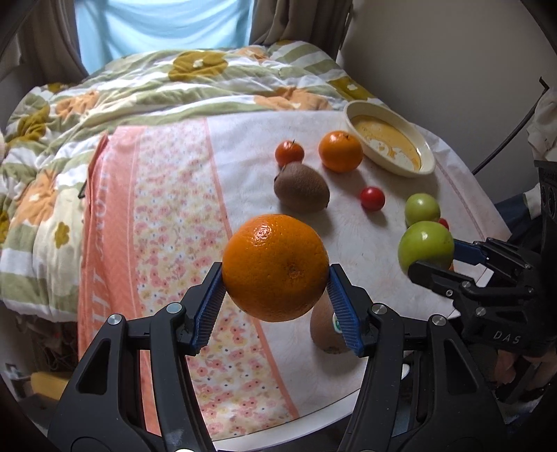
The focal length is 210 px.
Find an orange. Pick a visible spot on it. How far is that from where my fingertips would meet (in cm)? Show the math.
Where the fingertips would meet: at (277, 268), depth: about 13.1 cm
Orange: at (275, 259), depth: about 9.2 cm
Forward = object depth - fingertip depth = 9.2 - 13.1 = -3.9 cm
Right of the fingertips: about -0.1 cm
Down from the fingertips: about -1.4 cm
Total distance = sqrt(forward^2 + right^2 + down^2) = sqrt((-3.9)^2 + (-0.1)^2 + (-1.4)^2) = 4.1 cm
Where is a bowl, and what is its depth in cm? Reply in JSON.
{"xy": [401, 168], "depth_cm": 27.4}
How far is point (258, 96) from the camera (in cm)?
67.4
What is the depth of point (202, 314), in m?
0.075
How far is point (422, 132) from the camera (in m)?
0.417
